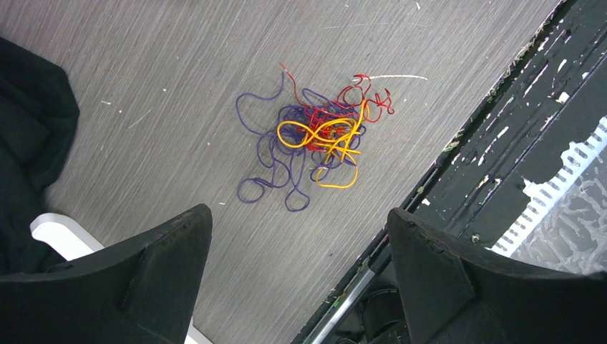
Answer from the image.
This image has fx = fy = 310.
which way to nudge the arm for the black cloth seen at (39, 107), left or right
Left

tcp to the black cloth along the approach axis, how far
No need to be exact.
0.17 m

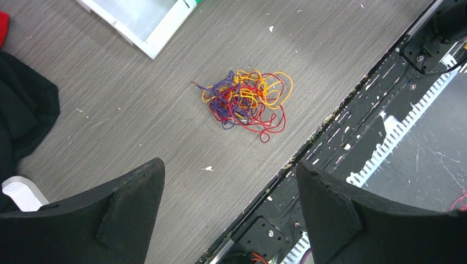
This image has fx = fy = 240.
which way to nudge the arm for the black cloth seen at (30, 104), left or right
Left

tcp to the black cloth seen at (30, 104) along the approach axis, how far
No need to be exact.
0.18 m

